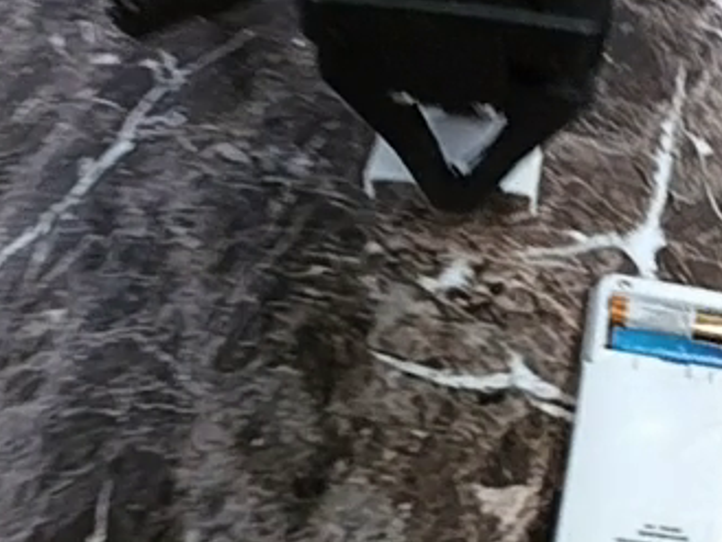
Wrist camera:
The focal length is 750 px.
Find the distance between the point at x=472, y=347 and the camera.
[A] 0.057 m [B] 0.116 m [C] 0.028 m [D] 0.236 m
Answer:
[D] 0.236 m
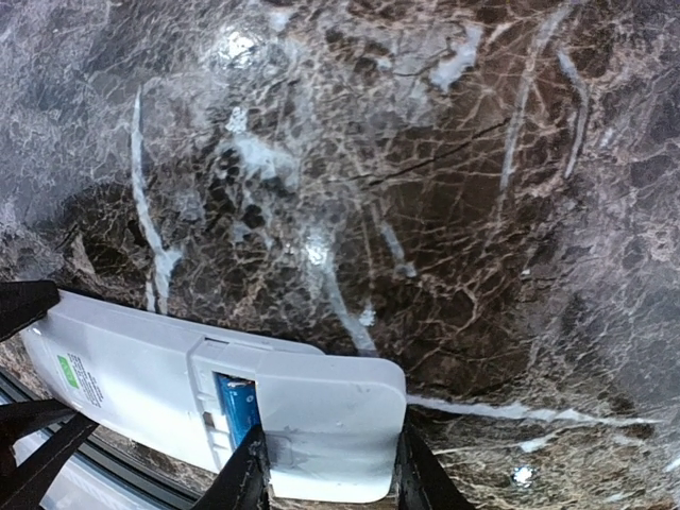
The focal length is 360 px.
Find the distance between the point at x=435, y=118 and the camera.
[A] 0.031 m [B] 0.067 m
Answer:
[B] 0.067 m
